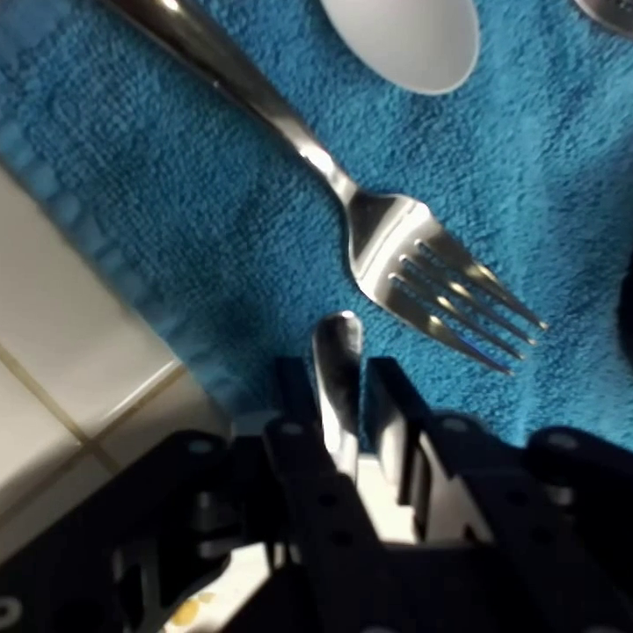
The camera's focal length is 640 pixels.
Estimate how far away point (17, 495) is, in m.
0.170
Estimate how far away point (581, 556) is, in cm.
8.4
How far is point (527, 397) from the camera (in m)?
0.208
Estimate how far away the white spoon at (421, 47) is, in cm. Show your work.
Actual size ≈ 3.5 cm
Endpoints: (350, 47), (478, 47)
Apparent size = 478 - 350 = 128 px
Distance = focal length × actual size / apparent size = 640 × 3.5 / 128 = 17.5 cm
